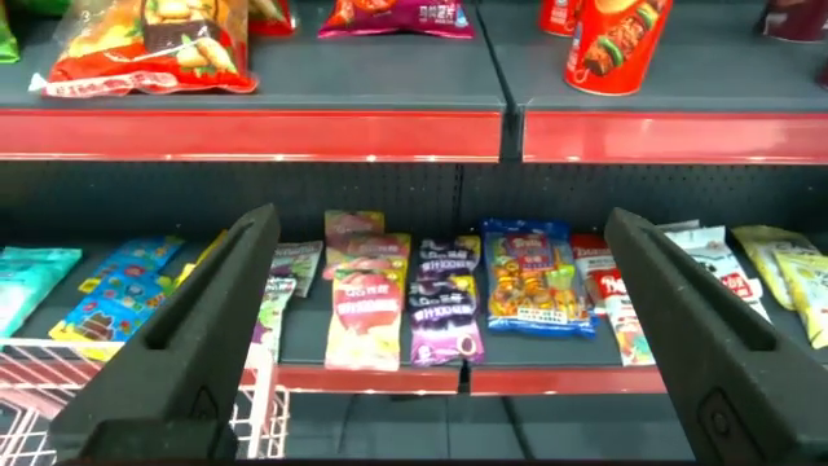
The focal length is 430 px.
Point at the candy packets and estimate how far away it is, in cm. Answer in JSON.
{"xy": [440, 304], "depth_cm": 68.1}
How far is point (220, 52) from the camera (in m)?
0.347
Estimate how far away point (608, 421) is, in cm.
96.1
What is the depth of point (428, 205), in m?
0.782
